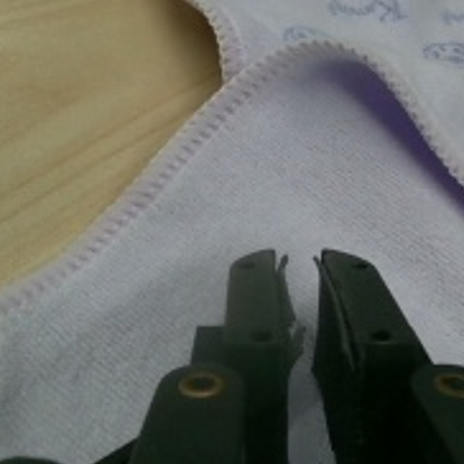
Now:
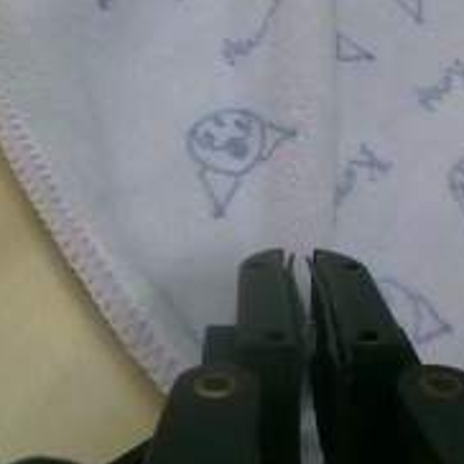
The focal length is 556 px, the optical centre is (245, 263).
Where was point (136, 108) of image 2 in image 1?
hidden
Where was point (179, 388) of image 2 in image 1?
on the gripper
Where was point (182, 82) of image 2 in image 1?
[420, 296]
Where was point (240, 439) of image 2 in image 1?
on the gripper
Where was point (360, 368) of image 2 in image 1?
on the gripper
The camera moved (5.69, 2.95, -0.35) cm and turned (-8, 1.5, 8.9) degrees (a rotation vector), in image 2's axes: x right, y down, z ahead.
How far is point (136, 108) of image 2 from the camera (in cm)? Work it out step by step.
In image 1: hidden, so can't triangulate
Depth by eye ~ 12.8 cm
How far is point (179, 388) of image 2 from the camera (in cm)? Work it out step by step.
In image 1: it moves with the camera, so can't triangulate
Depth by eye ~ 6.9 cm
